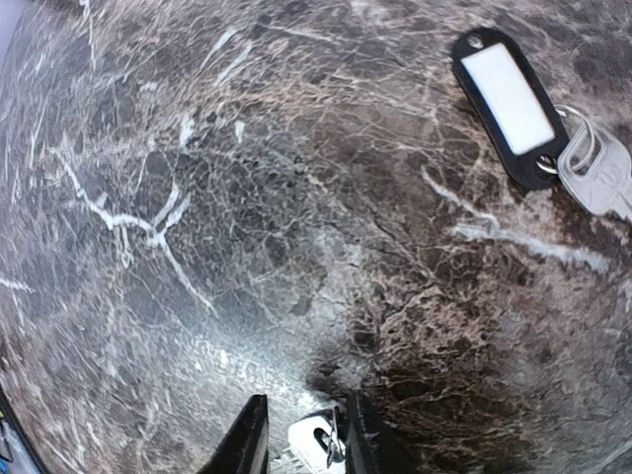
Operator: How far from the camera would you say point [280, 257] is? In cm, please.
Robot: I'd estimate 11.2 centimeters.
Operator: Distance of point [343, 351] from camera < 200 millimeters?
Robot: Yes
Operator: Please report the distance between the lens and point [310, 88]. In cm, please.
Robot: 10.9 centimeters or so.
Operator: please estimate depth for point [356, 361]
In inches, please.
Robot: Approximately 3.9 inches.
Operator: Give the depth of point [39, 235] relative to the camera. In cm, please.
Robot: Looks like 21.8 centimeters.
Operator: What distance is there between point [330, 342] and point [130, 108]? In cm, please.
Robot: 15.6 centimeters or so.
